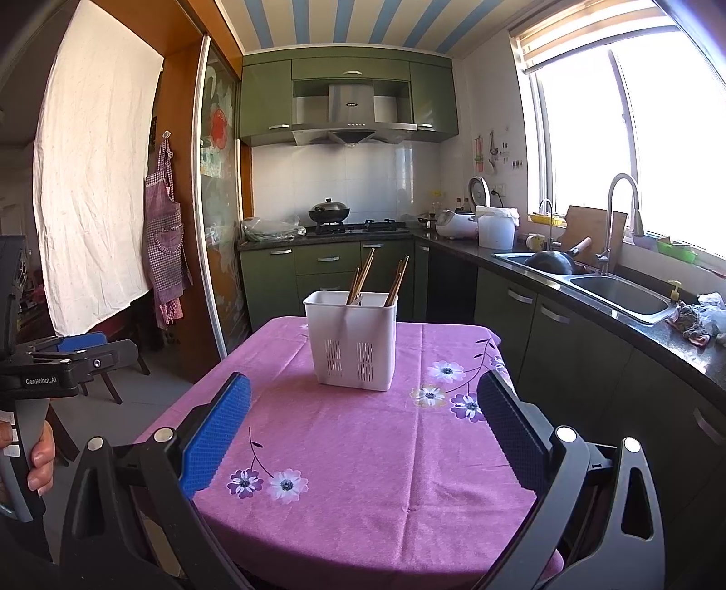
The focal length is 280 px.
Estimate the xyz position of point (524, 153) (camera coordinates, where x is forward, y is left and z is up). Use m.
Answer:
(1.347, -1.026, 0.913)

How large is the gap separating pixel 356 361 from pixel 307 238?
1623 millimetres

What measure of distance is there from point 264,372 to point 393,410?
0.268 meters

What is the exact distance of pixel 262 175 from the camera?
2.194 m

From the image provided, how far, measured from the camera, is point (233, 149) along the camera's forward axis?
171.6 centimetres

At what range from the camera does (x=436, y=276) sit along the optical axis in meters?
1.668

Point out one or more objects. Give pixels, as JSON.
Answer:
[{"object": "sink", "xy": [617, 295]}]

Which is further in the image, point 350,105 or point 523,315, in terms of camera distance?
point 350,105

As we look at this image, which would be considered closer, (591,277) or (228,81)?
(591,277)

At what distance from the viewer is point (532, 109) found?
121.8 cm

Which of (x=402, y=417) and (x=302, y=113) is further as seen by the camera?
(x=302, y=113)

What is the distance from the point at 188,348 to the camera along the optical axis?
1.490 metres

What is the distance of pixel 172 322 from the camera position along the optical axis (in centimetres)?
138.2

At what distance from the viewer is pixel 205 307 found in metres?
1.382

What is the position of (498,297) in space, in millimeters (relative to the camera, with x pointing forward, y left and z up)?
(1023, -552, 7)

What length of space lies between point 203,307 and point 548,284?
63.05 inches

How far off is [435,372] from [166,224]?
1424 millimetres

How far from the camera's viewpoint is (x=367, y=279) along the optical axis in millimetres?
2060
